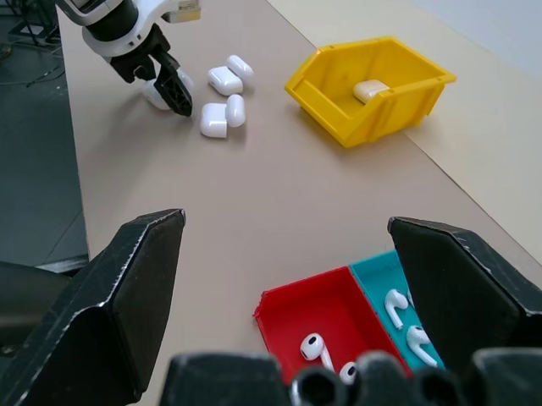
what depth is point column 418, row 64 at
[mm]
Approximately 425 millimeters.
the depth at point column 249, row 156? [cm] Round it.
The camera is 37 centimeters from point column 249, row 156.
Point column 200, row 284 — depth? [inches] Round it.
It's about 10 inches away.
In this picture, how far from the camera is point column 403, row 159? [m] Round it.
About 0.40 meters.
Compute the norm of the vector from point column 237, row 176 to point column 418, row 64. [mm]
I'd say 280 millimeters.
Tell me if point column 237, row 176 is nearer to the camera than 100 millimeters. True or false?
False.
